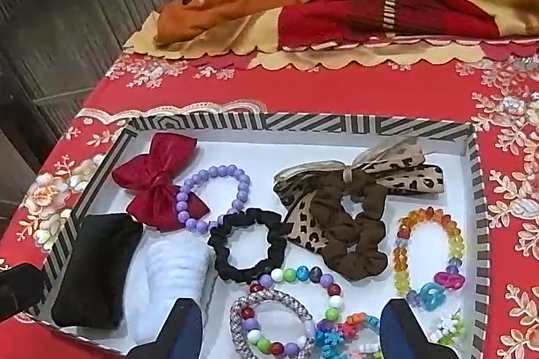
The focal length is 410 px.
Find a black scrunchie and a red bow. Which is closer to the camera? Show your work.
Black scrunchie: pixel (252, 216), depth ≈ 32.2 cm
Red bow: pixel (144, 174), depth ≈ 36.3 cm
Compare the depths: 32.2 < 36.3
Answer: black scrunchie
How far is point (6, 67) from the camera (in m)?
0.974
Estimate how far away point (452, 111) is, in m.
0.371
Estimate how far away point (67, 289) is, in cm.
28.0
